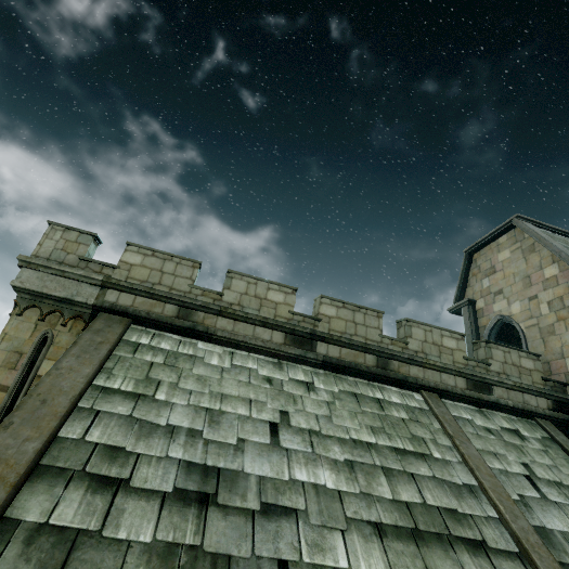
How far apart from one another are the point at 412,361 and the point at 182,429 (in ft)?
23.6

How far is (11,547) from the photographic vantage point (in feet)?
14.0

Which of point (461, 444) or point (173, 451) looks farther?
point (461, 444)

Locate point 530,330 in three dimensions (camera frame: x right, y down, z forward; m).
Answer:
(9.71, 1.80, 14.18)

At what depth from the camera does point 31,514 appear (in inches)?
183

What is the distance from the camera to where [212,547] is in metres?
5.06

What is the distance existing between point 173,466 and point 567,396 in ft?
41.8

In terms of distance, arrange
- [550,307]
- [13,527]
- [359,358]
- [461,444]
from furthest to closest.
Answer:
[550,307]
[359,358]
[461,444]
[13,527]

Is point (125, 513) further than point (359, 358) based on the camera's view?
No

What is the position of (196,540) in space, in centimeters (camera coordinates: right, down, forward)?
(-127, 367, 508)

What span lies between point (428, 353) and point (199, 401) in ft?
24.3

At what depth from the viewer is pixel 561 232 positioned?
1612 cm

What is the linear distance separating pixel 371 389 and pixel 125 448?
21.7 feet

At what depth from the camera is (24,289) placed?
856 centimetres

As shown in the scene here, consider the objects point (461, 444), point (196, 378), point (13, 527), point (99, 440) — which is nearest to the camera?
point (13, 527)

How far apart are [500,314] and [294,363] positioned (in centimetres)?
1086

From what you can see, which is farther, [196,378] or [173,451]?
[196,378]

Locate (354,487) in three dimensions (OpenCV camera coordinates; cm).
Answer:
(133, 388, 685)

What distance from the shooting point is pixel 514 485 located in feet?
27.7

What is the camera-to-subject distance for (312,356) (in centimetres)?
1003

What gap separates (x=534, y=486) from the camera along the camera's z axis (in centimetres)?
867

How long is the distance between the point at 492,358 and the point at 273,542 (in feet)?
31.9

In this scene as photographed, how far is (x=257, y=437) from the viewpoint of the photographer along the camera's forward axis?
23.4 feet
